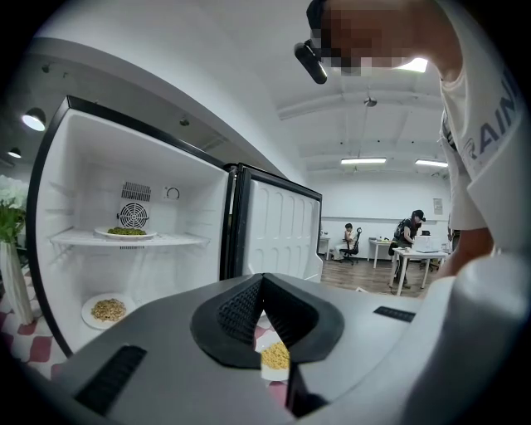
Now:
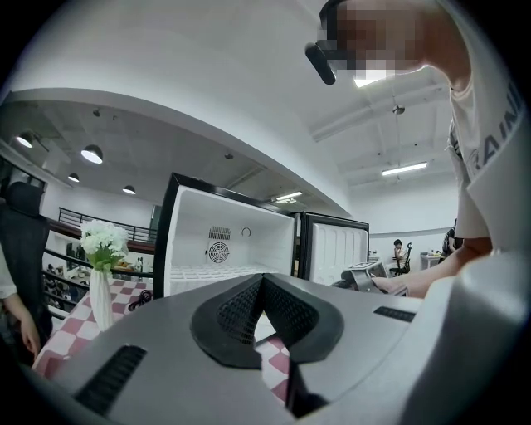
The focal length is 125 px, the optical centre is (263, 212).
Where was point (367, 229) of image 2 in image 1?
[319, 200]
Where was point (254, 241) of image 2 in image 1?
[182, 205]
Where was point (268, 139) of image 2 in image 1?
[228, 105]
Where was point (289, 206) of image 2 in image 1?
hidden
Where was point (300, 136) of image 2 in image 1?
[265, 110]
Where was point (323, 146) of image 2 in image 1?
[287, 126]
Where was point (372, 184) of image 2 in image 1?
[329, 171]
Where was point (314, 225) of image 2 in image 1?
[253, 182]
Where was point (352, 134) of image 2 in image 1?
[318, 119]
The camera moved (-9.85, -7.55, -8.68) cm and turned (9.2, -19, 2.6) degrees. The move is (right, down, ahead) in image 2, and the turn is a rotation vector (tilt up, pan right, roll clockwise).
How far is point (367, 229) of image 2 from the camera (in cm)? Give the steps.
In image 1: (319, 200)
Lens distortion: too large to triangulate
Depth ≈ 51.0 cm
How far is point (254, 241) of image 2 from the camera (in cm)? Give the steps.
In image 1: (182, 205)
Lens distortion: too large to triangulate
Depth ≈ 56.8 cm
